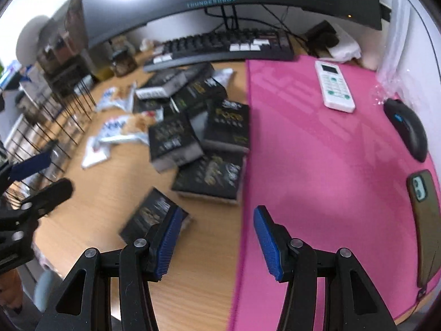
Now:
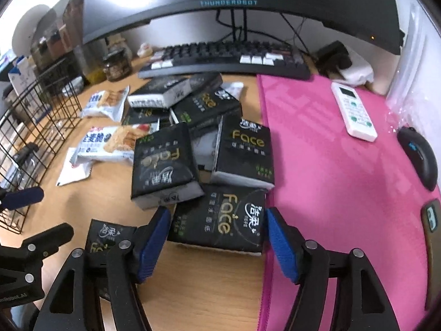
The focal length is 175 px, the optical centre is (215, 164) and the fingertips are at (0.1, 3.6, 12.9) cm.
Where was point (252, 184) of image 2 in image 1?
[231, 148]
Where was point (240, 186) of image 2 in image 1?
[223, 151]
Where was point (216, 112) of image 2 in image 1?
[205, 97]
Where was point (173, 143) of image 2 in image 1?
[177, 122]
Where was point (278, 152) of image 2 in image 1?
[257, 124]
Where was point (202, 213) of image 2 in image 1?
[194, 169]
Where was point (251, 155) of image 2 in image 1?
[230, 127]
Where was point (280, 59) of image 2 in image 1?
[266, 44]
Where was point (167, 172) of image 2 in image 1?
[176, 140]
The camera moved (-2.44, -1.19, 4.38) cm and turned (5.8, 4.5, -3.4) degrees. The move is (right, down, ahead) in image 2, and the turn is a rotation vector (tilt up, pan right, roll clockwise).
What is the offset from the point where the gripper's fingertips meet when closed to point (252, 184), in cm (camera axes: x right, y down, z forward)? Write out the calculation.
In image 1: (231, 148)
Lens distortion: small
Corrected for the turn = (231, 148) rotated by (-5.8, -4.5, 3.4) degrees = (218, 166)
Shift in x = 218 − 252 = -34 px
Pixels from centre = 218 − 215 = 3 px
Depth = (focal length × move right − pixels from centre × move ahead) ÷ shift = (175 × (-2.44) − 3 × 4.38) ÷ (-34) = (-427 − 13.14) ÷ (-34) = -440.14 ÷ (-34) = 12.9 cm
Right of the camera = (x − centre x) × depth ÷ focal length = (252 − 215) × 12.9 ÷ 175 = 2.7 cm
Down from the camera = (y − centre y) × depth ÷ focal length = (184 − 164) × 12.9 ÷ 175 = 1.5 cm
From the fingertips = (right, down, depth) − fingertips = (2.7, 1.5, 12.9) − (0.1, 3.6, 12.9) = (2.6, -2.1, 0.0) cm
Between the fingers? no
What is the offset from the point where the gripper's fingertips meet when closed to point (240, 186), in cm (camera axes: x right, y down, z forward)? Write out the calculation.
In image 1: (223, 151)
Lens distortion: small
Corrected for the turn = (223, 151) rotated by (-5.8, -4.5, 3.4) degrees = (209, 169)
Shift in x = 209 − 240 = -31 px
Pixels from centre = 209 − 215 = -6 px
Depth = (focal length × move right − pixels from centre × move ahead) ÷ shift = (175 × (-2.44) − (-6) × 4.38) ÷ (-31) = (-427 − (-26.28)) ÷ (-31) = -400.72 ÷ (-31) = 12.9 cm
Right of the camera = (x − centre x) × depth ÷ focal length = (240 − 215) × 12.9 ÷ 175 = 1.8 cm
Down from the camera = (y − centre y) × depth ÷ focal length = (186 − 164) × 12.9 ÷ 175 = 1.6 cm
From the fingertips = (right, down, depth) − fingertips = (1.8, 1.6, 12.9) − (0.1, 3.6, 12.9) = (1.7, -2.0, 0.0) cm
Between the fingers? no
